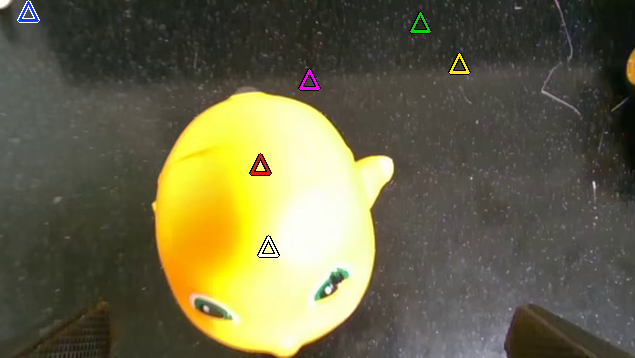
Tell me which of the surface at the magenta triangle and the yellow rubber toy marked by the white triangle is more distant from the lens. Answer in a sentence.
When the surface at the magenta triangle and the yellow rubber toy marked by the white triangle are compared by camera distance, the farther is the surface at the magenta triangle.

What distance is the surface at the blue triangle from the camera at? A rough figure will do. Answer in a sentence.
The distance from the camera to the surface at the blue triangle is 30 centimetres.

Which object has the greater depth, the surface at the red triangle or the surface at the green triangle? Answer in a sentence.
Of the surface at the red triangle and the surface at the green triangle, the one with the larger depth is the surface at the green triangle.

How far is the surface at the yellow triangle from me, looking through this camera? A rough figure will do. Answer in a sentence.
The depth at the surface at the yellow triangle is 27 centimetres.

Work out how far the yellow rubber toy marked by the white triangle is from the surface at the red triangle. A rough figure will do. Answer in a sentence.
The yellow rubber toy marked by the white triangle and the surface at the red triangle sit about 2 centimetres from each other.

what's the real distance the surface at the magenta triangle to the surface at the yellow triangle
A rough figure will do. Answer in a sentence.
In the real scene, the surface at the magenta triangle and the surface at the yellow triangle are separated by 9 centimetres, point to point.

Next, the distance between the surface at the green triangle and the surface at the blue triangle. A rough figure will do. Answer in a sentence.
A string stretched from the surface at the green triangle to the surface at the blue triangle would measure 28 centimetres.

